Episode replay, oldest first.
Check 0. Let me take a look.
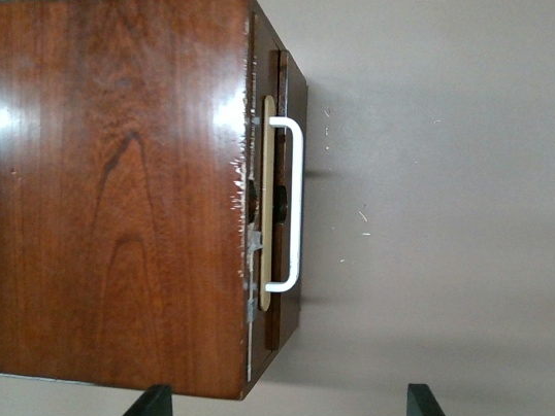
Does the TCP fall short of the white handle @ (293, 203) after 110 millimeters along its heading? Yes
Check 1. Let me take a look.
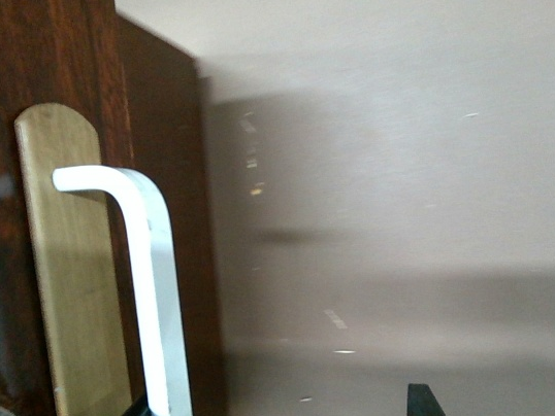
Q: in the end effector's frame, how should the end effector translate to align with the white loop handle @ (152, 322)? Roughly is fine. Left 39 millimeters, up 42 millimeters
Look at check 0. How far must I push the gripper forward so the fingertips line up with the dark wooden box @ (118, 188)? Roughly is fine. Approximately 190 millimeters
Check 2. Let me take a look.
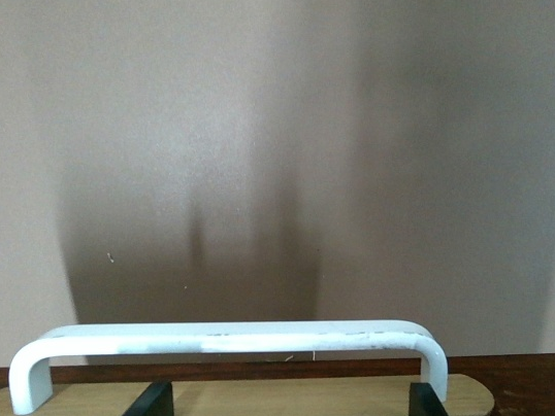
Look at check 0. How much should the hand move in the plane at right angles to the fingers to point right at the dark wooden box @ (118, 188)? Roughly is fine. Left 162 millimeters, up 93 millimeters
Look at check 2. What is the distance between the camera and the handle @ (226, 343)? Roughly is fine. Approximately 151 millimeters
